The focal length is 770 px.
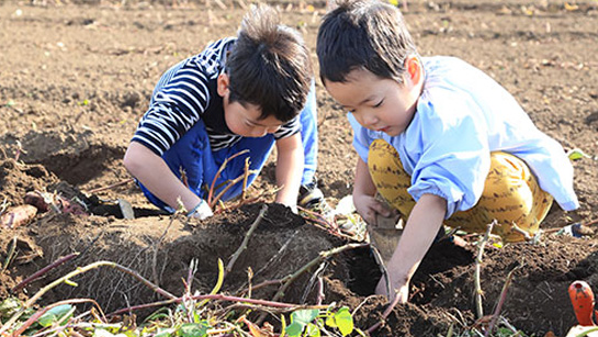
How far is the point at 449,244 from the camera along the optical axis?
259 cm

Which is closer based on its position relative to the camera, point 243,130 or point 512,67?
point 243,130

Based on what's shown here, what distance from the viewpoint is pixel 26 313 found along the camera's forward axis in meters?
2.11

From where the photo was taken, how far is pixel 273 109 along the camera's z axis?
2.58 meters

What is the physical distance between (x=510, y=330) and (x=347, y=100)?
0.81 meters

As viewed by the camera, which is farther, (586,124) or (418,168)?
(586,124)

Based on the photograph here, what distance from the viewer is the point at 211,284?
2.30 meters

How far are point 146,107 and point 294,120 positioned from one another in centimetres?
164

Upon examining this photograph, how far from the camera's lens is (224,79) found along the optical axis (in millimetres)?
2724

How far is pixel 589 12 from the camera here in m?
6.85

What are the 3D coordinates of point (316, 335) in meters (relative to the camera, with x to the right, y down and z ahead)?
(0.04, 0.42, 1.95)

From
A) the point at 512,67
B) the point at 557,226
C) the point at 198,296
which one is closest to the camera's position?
the point at 198,296

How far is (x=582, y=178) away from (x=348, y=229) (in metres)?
1.28

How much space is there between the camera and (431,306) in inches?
87.3

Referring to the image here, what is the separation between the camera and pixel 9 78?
16.4 feet

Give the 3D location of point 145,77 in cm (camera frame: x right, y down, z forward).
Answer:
(-101, -60, 507)

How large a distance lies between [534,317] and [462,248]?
498 mm

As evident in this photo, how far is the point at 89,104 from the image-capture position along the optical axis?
457 centimetres

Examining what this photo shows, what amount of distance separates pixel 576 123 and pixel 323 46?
2.40 m

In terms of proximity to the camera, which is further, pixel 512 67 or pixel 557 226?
pixel 512 67

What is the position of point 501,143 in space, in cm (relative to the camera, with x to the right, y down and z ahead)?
(70, -9, 265)

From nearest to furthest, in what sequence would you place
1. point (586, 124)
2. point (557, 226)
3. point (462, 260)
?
point (462, 260) < point (557, 226) < point (586, 124)

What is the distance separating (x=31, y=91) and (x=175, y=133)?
2.28m
